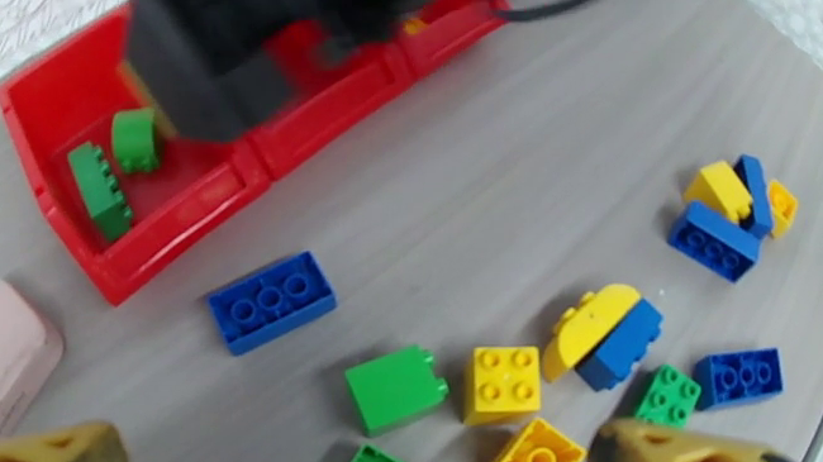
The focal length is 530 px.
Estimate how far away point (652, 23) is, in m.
0.440
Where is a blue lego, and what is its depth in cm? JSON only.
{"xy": [741, 376], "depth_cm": 23.2}
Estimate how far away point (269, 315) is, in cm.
28.2
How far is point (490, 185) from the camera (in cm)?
33.9
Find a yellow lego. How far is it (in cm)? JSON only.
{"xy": [503, 376], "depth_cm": 23.4}
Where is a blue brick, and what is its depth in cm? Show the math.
Position in the image: (284, 296)
Edge pixels: (219, 328), (323, 276)
Size in pixels = sqrt((323 - 219)^2 + (328 - 276)^2) = 116 px
Physical size ≈ 6.5 cm
Depth = focal length * physical size / size in pixels = 530 * 6.5 / 116 = 29.7 cm
